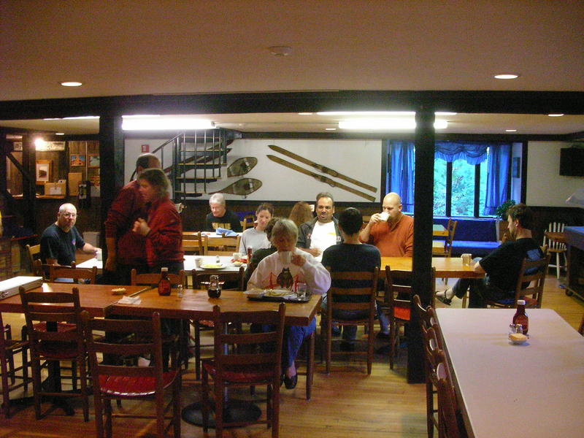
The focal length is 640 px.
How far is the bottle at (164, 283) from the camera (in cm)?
451.1
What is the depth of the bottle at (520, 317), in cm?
358.1
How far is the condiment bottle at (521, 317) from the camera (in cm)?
358.1
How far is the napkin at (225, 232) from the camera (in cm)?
855.0
